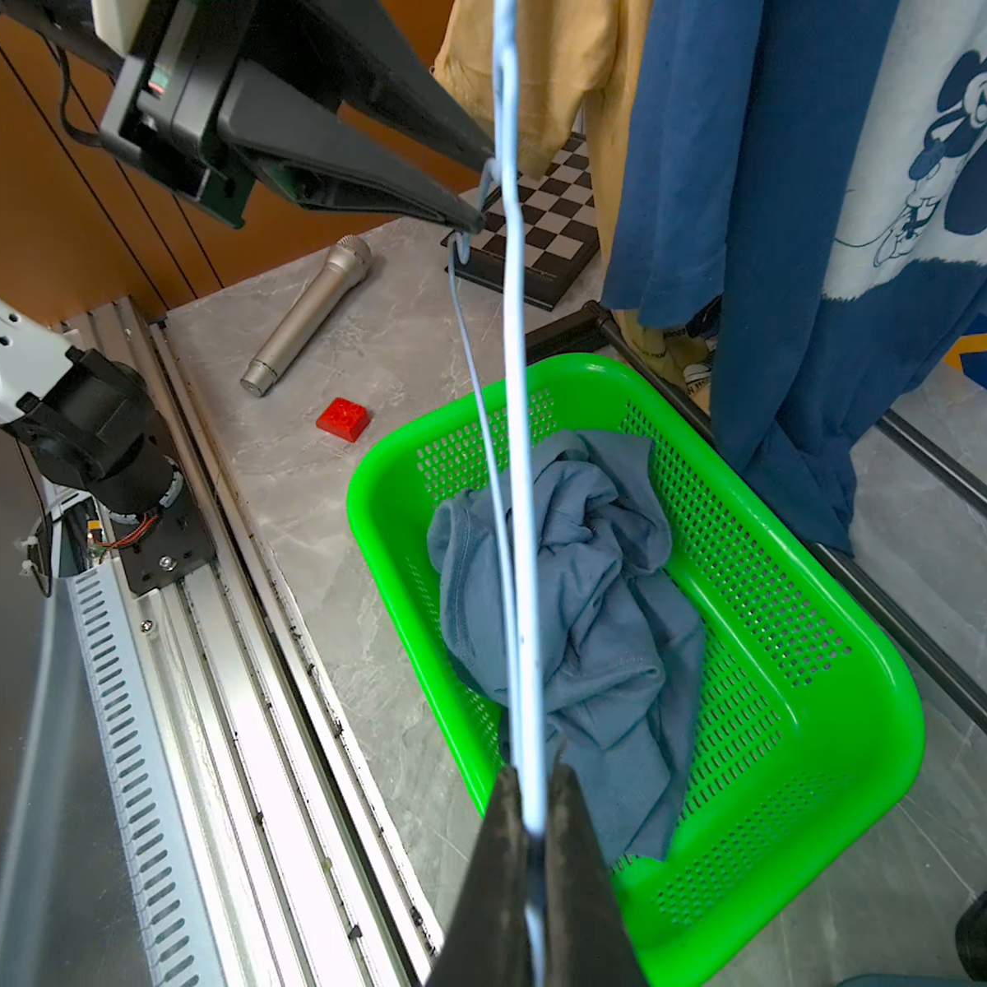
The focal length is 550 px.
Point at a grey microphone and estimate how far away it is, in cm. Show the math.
Position in the image: (348, 261)
Endpoints: (243, 387), (364, 243)
Size in the image = √((364 − 243)² + (387 − 243)²) = 188 px
Physical size ≈ 22.8 cm
Distance from the camera = focal length × physical size / size in the image = 550 × 22.8 / 188 = 66.7 cm
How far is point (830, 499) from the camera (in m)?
0.462
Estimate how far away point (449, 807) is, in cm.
39.2
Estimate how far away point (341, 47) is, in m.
0.171
